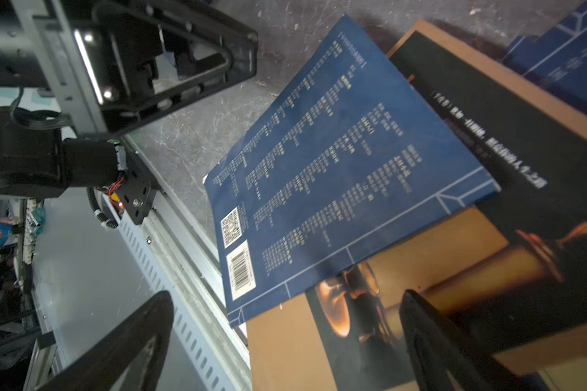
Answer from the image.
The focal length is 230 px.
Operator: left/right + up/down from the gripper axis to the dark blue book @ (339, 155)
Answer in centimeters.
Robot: It's 2.9 cm to the right and 3.7 cm up.
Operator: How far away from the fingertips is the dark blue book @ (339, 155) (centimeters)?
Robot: That's about 8.1 cm.
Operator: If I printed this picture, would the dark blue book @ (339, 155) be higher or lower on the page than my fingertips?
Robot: In the picture, the dark blue book @ (339, 155) appears higher than the fingertips.
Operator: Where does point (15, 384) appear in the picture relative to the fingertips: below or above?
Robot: Point (15, 384) appears below the fingertips in the picture.
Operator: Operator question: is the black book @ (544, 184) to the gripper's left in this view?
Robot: no
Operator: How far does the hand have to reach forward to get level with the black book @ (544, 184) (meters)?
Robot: 0.014 m along the approach axis.
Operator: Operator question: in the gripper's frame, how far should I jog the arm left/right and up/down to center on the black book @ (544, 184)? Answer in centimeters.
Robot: The alignment correction needed for the black book @ (544, 184) in the gripper's frame is 9.4 cm to the right and 4.7 cm up.
